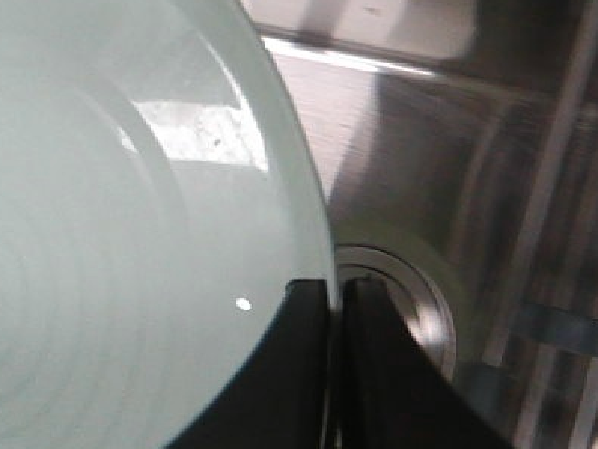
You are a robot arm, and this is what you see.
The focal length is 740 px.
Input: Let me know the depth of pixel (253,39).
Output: 13.7cm
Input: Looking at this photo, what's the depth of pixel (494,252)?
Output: 40.7cm
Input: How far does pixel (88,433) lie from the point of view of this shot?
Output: 16.3cm
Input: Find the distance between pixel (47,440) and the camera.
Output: 16.6cm
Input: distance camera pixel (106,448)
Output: 16.1cm
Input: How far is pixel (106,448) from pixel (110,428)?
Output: 0.4cm
